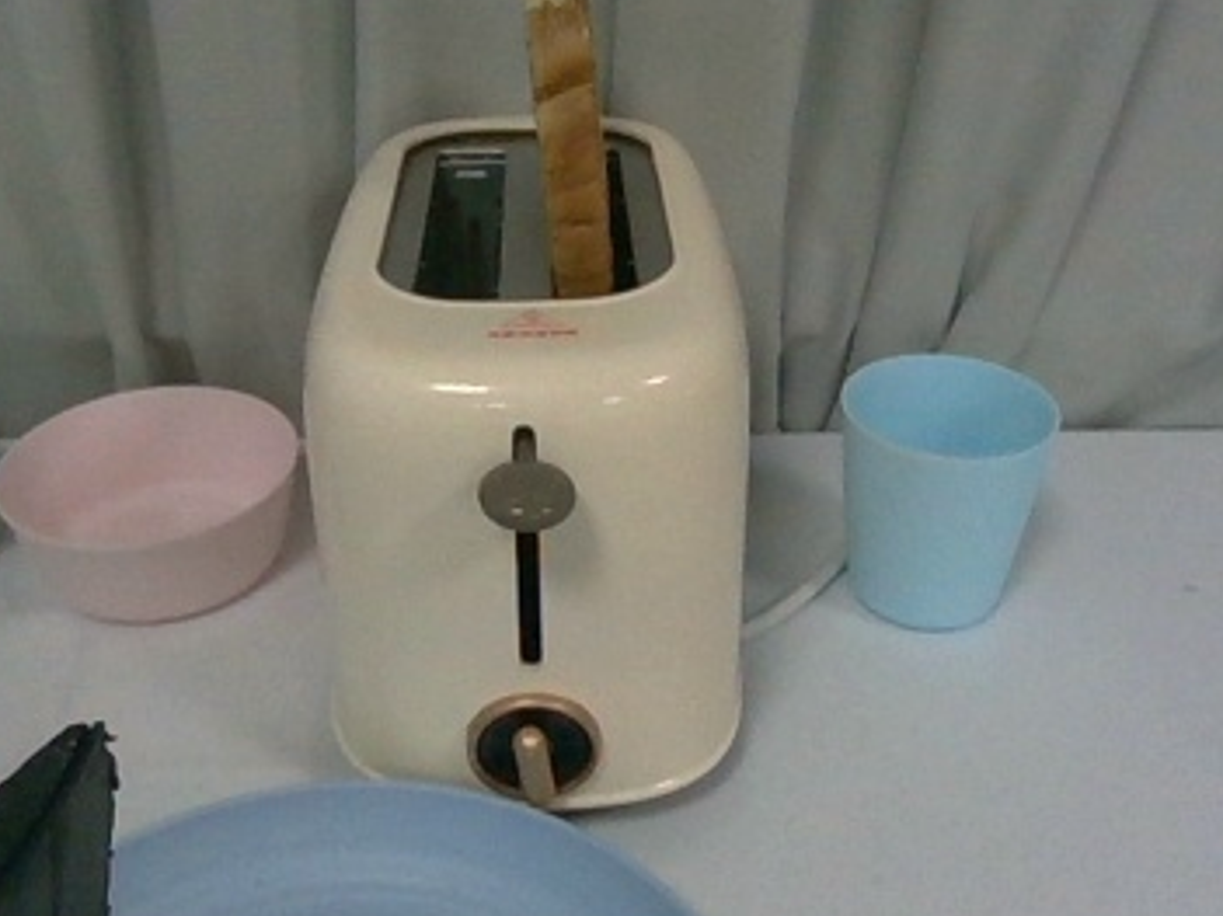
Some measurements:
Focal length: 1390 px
If someone looks at a mirrored copy of this photo, which side, right or left, should they search for the light blue cup?
left

Which image direction, left or right, takes a centred tool toward the light blue cup?
right

